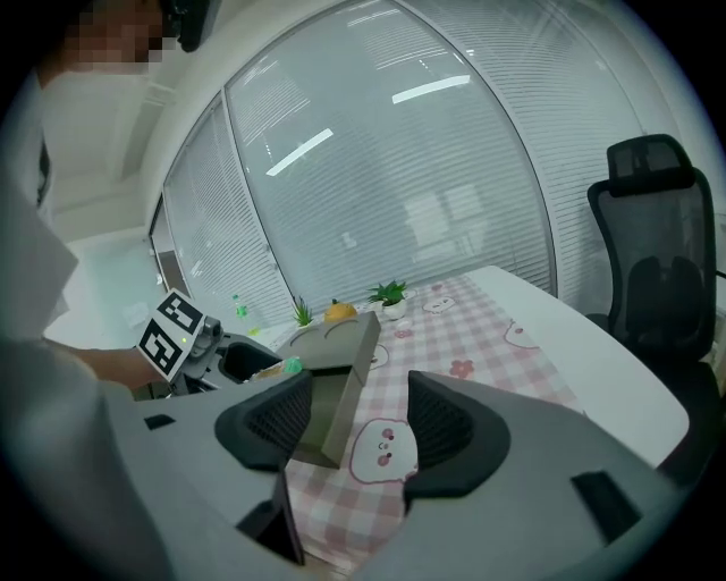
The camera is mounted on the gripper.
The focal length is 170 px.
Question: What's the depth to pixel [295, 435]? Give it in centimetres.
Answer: 7.1 cm

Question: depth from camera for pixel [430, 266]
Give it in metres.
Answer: 0.569 m

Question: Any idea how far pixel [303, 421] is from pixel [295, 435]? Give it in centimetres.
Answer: 0.9 cm

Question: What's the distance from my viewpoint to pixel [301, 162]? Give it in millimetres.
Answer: 568 mm

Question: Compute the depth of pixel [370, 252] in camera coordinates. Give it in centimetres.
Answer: 61.0 cm

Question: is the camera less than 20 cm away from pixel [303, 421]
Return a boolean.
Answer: true

